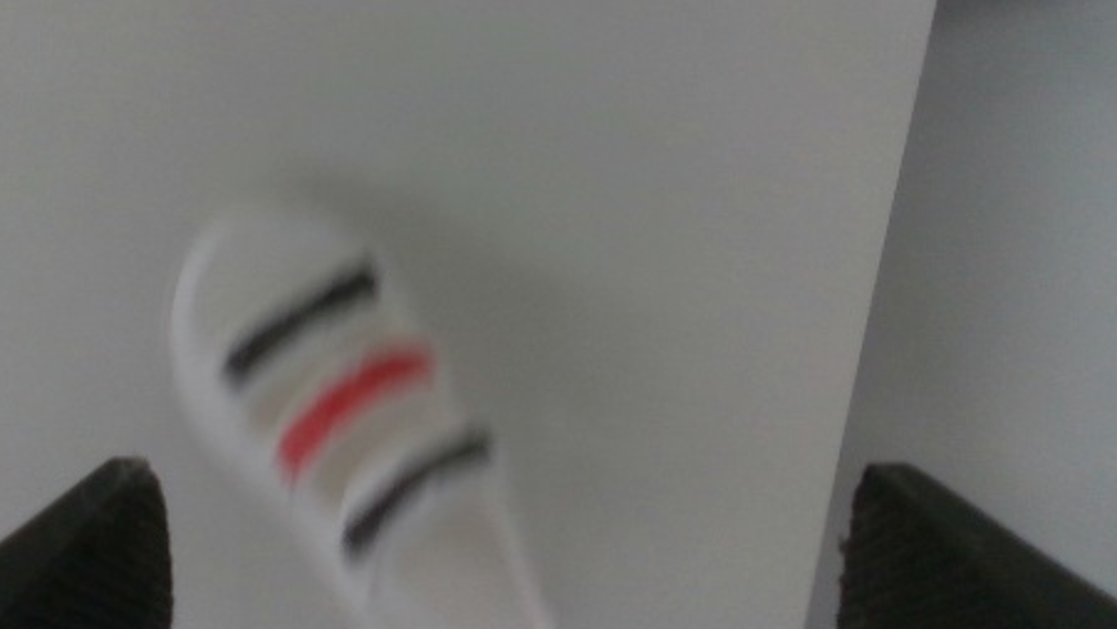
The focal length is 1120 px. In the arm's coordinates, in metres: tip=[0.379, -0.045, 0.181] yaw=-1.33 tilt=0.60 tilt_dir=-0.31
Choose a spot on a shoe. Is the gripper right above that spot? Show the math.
Shoe: at (352, 432)
Going straight down, the gripper lands at: (276, 479)
Error right in the image ≈ 0.014 m
Error up in the image ≈ 0.010 m
Image right, in the arm's axes = (cos(yaw), sin(yaw)) = (cos(-1.33), sin(-1.33)) = (0.238, -0.971)
Image up, in the arm's axes = (-sin(yaw), cos(yaw)) = (0.971, 0.238)
Move = error right × image right + error up × image up = 0.014 × (0.238, -0.971) + 0.010 × (0.971, 0.238) = (0.013, -0.011) m
New position = tip + move = (0.379, -0.045) + (0.013, -0.011) = (0.392, -0.056) m
Length of the move = √(0.013² + (-0.011)²) = 0.017 m
Lined up (within 0.02 m)? 0.017 < 0.02, so yes
